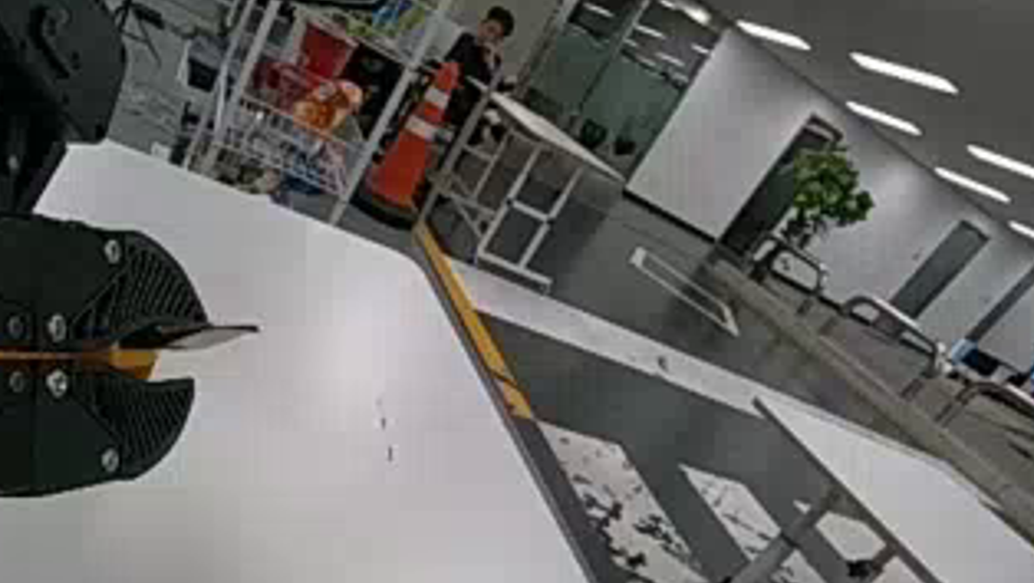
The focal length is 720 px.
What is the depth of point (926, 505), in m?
1.156
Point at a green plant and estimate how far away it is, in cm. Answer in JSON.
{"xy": [831, 205], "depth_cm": 590.7}
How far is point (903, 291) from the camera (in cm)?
610.6
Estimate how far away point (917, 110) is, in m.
5.574
